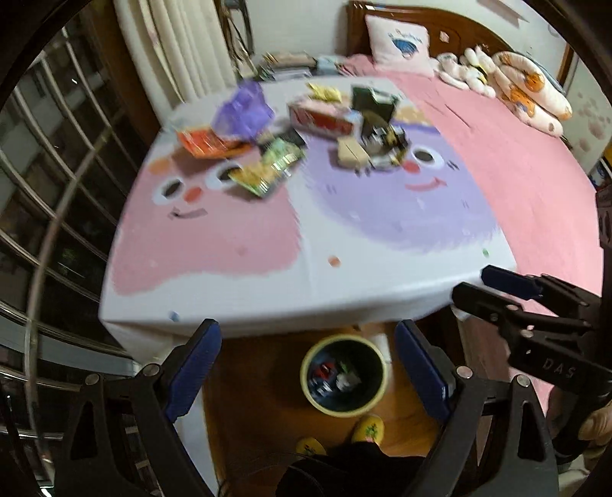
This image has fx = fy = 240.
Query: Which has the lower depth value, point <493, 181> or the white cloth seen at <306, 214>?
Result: The white cloth seen at <306, 214>.
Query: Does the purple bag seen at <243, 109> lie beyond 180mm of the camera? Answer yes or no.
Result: yes
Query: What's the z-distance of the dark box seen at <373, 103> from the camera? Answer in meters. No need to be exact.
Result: 0.33m from the camera.
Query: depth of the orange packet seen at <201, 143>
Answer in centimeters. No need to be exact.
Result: It's roughly 34cm from the lens.
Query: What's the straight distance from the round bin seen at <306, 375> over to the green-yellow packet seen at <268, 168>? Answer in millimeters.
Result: Roughly 536mm in a straight line.
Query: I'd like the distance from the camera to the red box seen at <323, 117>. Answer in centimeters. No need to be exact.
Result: Around 35cm.
